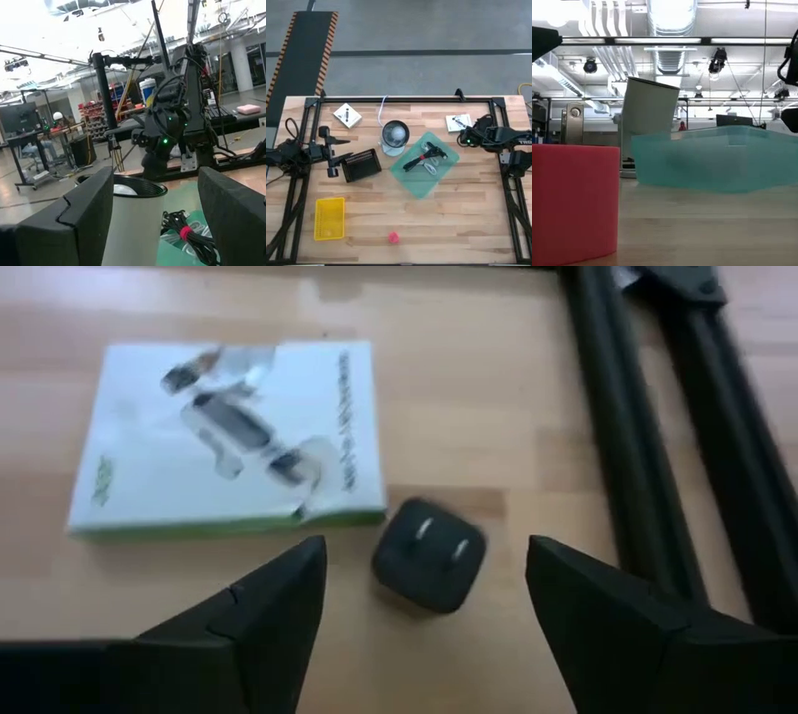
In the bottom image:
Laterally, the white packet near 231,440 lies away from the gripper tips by 3.1 inches to the left.
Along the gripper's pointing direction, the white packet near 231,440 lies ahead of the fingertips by 2.7 inches.
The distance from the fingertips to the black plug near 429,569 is 1.6 inches.
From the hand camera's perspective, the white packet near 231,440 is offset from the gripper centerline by 0.6 inches up.
